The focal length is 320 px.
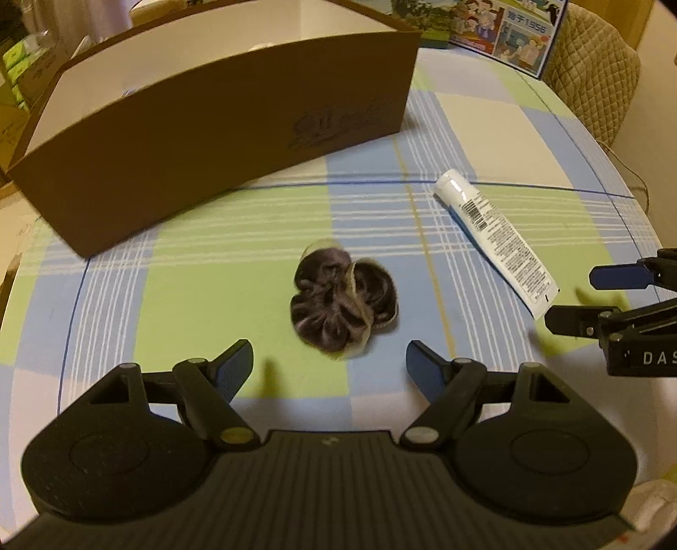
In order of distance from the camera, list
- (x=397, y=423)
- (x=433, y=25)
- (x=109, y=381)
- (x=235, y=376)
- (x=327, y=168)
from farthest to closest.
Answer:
(x=433, y=25) → (x=327, y=168) → (x=397, y=423) → (x=235, y=376) → (x=109, y=381)

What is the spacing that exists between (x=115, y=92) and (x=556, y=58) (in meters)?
0.85

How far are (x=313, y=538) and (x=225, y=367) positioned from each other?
85 millimetres

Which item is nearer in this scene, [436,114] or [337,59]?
[337,59]

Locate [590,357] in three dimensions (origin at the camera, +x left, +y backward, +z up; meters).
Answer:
(-0.214, -0.185, -0.073)

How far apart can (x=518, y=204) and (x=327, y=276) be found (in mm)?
216

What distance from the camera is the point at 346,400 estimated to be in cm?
17.7

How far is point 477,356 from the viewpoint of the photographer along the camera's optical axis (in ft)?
0.63

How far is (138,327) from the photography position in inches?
7.69

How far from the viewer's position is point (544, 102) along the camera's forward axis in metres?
0.39

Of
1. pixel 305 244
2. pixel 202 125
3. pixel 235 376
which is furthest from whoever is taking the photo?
pixel 305 244

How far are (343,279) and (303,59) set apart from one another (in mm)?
157

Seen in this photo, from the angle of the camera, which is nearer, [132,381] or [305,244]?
[132,381]

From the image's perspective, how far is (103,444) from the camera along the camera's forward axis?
46mm

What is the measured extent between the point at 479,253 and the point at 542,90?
448mm

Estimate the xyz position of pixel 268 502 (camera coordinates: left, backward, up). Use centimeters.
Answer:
(1.0, -4.2, -3.9)

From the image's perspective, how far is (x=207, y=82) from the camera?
0.548 feet

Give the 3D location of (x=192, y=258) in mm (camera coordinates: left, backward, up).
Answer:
(107, -227, 8)

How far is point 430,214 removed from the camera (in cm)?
25.3

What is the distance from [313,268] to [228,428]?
123 mm

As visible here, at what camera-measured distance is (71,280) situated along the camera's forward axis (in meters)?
0.21

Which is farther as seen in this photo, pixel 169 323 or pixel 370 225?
pixel 370 225

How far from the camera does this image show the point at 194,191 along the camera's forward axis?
239mm
